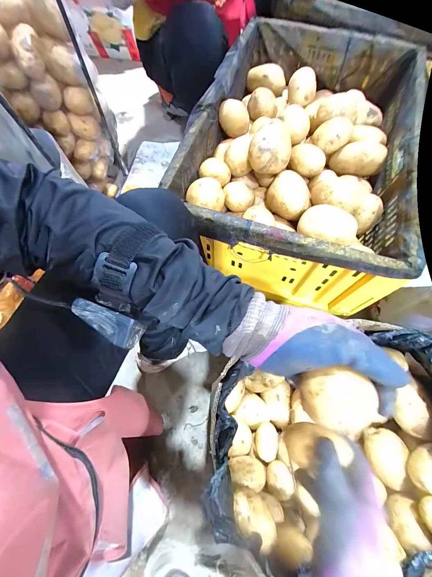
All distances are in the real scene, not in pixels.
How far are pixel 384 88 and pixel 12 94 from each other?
91.6cm

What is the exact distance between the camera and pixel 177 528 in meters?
0.582

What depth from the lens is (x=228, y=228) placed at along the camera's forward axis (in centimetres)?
37.2

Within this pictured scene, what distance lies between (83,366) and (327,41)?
839 millimetres

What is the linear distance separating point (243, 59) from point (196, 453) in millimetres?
935

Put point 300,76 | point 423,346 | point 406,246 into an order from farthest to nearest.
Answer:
point 300,76 > point 423,346 > point 406,246

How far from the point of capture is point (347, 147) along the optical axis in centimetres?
49.8

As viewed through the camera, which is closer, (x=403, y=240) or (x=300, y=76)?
(x=403, y=240)

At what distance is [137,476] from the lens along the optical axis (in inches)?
19.96

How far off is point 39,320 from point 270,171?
447 millimetres

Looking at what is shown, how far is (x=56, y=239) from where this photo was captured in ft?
0.691

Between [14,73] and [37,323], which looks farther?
[14,73]

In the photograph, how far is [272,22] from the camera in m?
0.544

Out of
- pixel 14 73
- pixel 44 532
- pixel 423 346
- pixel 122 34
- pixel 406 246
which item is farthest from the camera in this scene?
pixel 122 34

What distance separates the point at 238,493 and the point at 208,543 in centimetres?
26.8

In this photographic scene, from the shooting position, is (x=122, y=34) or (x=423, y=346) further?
(x=122, y=34)

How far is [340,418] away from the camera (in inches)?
7.85

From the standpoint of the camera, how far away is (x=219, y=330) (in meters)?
0.208

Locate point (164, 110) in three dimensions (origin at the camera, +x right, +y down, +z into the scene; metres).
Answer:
(-0.214, -0.745, 1.045)

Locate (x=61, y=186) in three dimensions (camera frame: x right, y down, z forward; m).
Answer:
(-0.134, -0.088, 0.217)

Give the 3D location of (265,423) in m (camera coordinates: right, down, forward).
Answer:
(0.114, 0.307, 0.569)

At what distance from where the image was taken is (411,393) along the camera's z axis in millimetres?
488

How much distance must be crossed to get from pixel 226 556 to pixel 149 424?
35.8 cm
